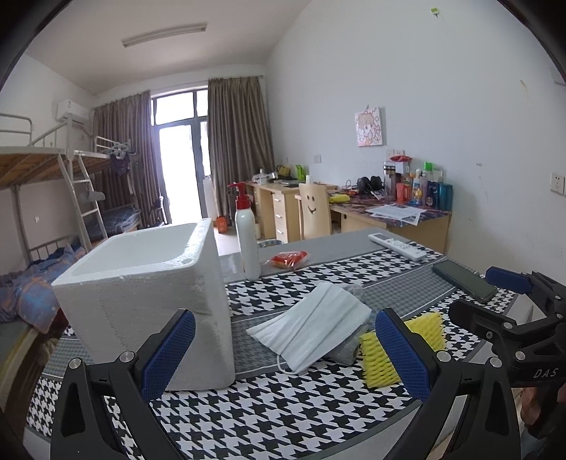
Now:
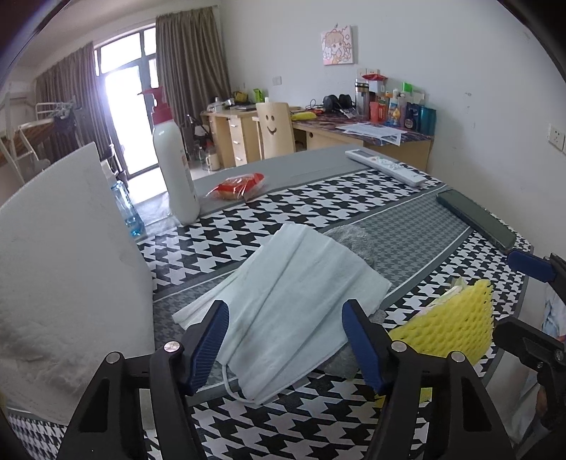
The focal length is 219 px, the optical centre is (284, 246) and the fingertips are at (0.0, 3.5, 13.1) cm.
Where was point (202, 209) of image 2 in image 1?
[262, 272]
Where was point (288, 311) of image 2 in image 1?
[319, 322]
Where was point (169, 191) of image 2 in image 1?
[241, 257]
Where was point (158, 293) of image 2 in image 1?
[234, 318]
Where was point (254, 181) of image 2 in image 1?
[300, 256]
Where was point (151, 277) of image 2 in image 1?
[228, 309]
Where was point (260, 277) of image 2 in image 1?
[306, 308]
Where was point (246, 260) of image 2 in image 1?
[294, 305]
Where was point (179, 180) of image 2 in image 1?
[252, 252]
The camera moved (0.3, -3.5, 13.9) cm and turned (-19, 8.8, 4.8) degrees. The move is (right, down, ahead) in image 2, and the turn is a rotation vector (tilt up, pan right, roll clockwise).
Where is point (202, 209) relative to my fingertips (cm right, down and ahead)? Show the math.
In image 1: (262, 272)
Lens distortion: too large to triangulate
Depth by eye ≈ 30.8 cm
Right of the camera ≈ -12.3 cm
Down from the camera ≈ -5.5 cm
Offset = (right, down, depth) - fingertips = (-12.3, -5.5, 30.8) - (0.0, 3.5, 13.1) = (-12.3, -9.0, 17.7) cm
Would closing now pinch that exact spot? no
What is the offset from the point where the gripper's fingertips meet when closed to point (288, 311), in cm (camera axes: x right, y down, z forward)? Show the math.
In image 1: (319, 322)
Lens distortion: too large to triangulate
Depth by eye ≈ 12.4 cm
Right of the camera = (x - centre x) × depth / focal length = (288 - 284) × 12.4 / 219 = 0.2 cm
Down from the camera = (y - centre y) × depth / focal length = (311 - 246) × 12.4 / 219 = 3.7 cm
Offset = (right, down, depth) - fingertips = (0.2, 3.7, 12.4) - (0.0, 3.5, 13.1) = (0.2, 0.2, -0.7) cm
Would closing now pinch that exact spot? yes
